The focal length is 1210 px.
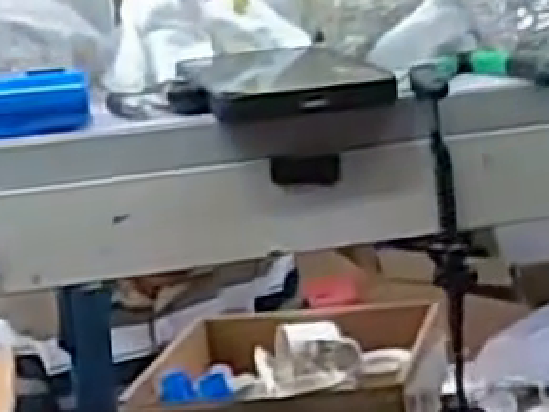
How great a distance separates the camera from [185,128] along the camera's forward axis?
47.7cm

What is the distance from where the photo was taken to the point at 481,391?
1.346 metres

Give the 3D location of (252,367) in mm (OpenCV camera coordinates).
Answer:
(-19, 145, 1098)

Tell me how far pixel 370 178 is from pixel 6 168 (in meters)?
0.144

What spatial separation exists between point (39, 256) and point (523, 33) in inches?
9.21

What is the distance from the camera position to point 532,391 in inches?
51.08

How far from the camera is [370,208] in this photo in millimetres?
494

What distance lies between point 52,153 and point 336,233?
11.8 cm

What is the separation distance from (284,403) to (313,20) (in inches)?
14.20

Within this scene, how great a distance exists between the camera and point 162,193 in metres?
0.480

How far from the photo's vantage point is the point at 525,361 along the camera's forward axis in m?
1.299

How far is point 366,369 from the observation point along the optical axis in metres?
1.032

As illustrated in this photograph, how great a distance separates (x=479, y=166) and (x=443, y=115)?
26 millimetres

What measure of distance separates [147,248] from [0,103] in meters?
0.080

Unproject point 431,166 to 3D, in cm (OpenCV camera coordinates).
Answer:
(6.4, -1.6, 49.0)

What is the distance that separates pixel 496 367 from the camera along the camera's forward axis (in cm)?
132.9

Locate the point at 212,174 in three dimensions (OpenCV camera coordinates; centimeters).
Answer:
(-2.4, -1.3, 48.2)

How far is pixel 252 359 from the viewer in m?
1.102
